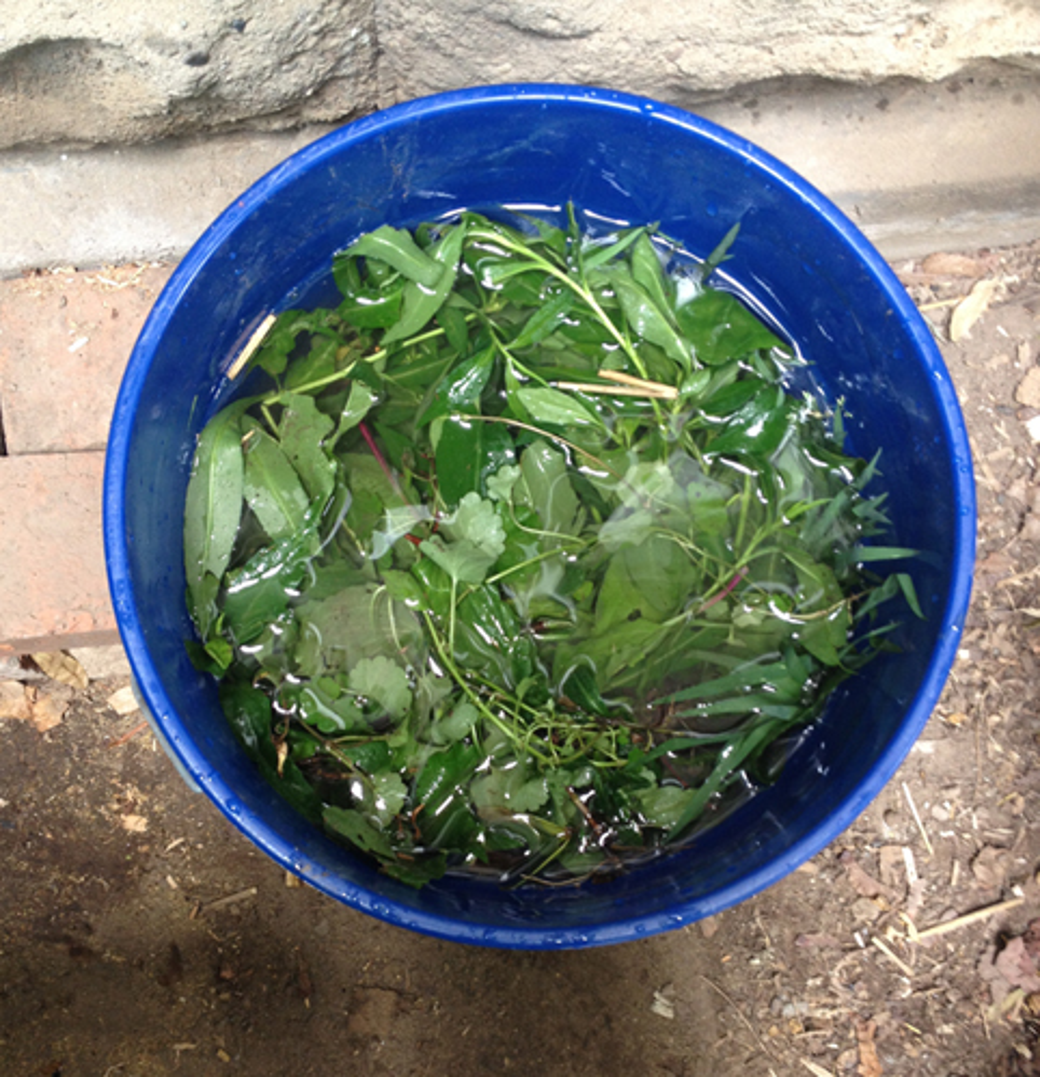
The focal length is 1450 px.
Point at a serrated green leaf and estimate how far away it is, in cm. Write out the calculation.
Position in the image: (212, 506)
Edge pixels: (203, 635), (227, 409)
Apparent size = sqrt((227 - 203)**2 + (635 - 409)**2) = 227 px
Actual size ~ 8.1 cm
Distance = focal length * actual size / apparent size = 1450 * 8.1 / 227 = 51.7 cm
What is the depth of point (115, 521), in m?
0.46
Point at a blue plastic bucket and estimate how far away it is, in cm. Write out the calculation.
Position in the image: (624, 191)
Edge pixels: (216, 223), (922, 721)
Apparent size = sqrt((922 - 216)**2 + (721 - 223)**2) = 864 px
Actual size ~ 29.6 cm
Distance = focal length * actual size / apparent size = 1450 * 29.6 / 864 = 49.7 cm
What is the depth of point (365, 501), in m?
0.52
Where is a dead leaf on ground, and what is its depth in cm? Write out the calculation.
Position in the image: (952, 266)
Edge pixels: (922, 262), (984, 268)
Apparent size = sqrt((984 - 922)**2 + (268 - 262)**2) = 62 px
Actual size ~ 2.7 cm
Distance = focal length * actual size / apparent size = 1450 * 2.7 / 62 = 63.1 cm
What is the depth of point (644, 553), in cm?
51.9
